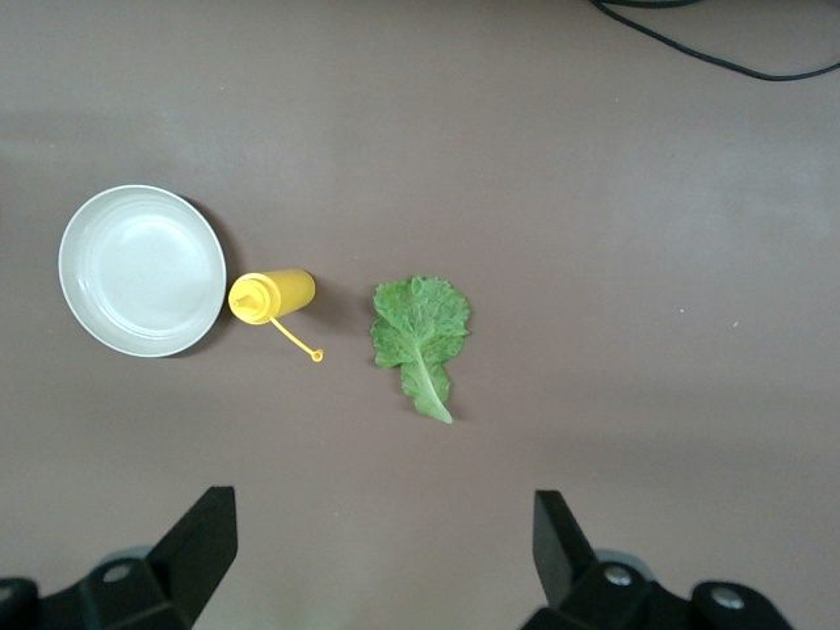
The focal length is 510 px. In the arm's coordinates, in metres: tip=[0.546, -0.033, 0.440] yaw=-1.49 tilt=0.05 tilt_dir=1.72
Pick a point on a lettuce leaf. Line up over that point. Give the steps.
Lettuce leaf: at (420, 331)
Where the gripper would land: (428, 325)
Offset right in the image ≈ -0.009 m
Offset up in the image ≈ -0.007 m
Image right, in the arm's axes = (cos(yaw), sin(yaw)) = (cos(-1.49), sin(-1.49)) = (0.081, -0.997)
Image up, in the arm's axes = (-sin(yaw), cos(yaw)) = (0.997, 0.081)
Move = offset right * image right + offset up * image up = -0.009 * (0.081, -0.997) + (-0.007) * (0.997, 0.081) = (-0.008, 0.008) m
Goal = tip + move = (0.546, -0.033) + (-0.008, 0.008) = (0.538, -0.025) m
Length of the move = sqrt((-0.008)^2 + 0.008^2) = 0.011 m
Lined up already (within 0.02 m)? 0.011 < 0.02, so yes
